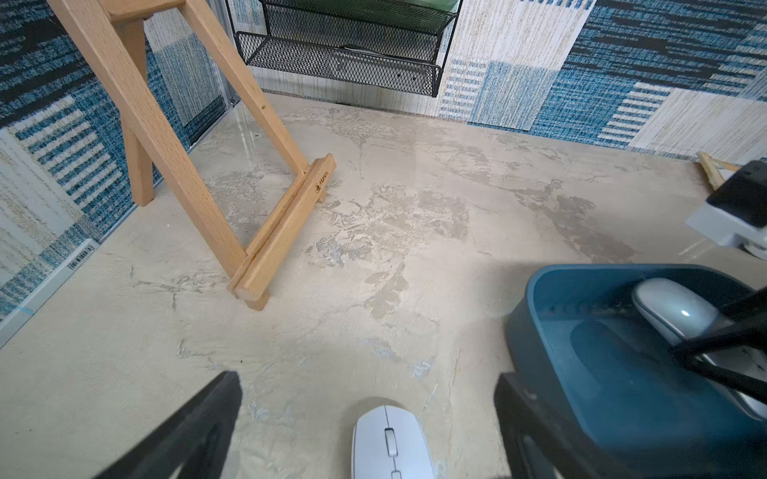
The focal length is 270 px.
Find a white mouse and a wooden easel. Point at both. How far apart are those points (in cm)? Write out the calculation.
White mouse: at (390, 450), depth ≈ 18.3 cm
Wooden easel: at (105, 27), depth ≈ 15.6 cm
Offset in the image plane ≈ 30.3 cm
Depth offset = 18.3 - 15.6 = 2.7 cm
Straight-line distance = sqrt(offset in the image plane^2 + depth offset^2) = sqrt(30.3^2 + 2.7^2) = 30.4 cm
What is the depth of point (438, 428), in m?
0.21
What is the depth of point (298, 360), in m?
0.24
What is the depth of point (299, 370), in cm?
23.0
